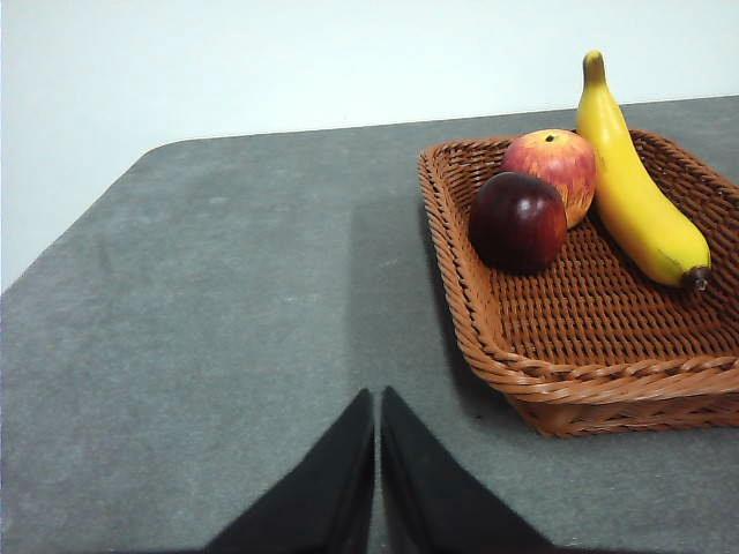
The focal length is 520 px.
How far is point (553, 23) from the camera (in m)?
0.643
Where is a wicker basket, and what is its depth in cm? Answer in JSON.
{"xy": [594, 349], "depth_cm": 29.1}
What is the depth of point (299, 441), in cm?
26.3
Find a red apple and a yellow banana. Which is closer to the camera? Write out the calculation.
Red apple: at (558, 156), depth ≈ 36.6 cm
Yellow banana: at (658, 237), depth ≈ 31.6 cm
Compare the depths: 31.6 < 36.6
Closer: yellow banana
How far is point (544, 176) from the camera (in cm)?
36.3
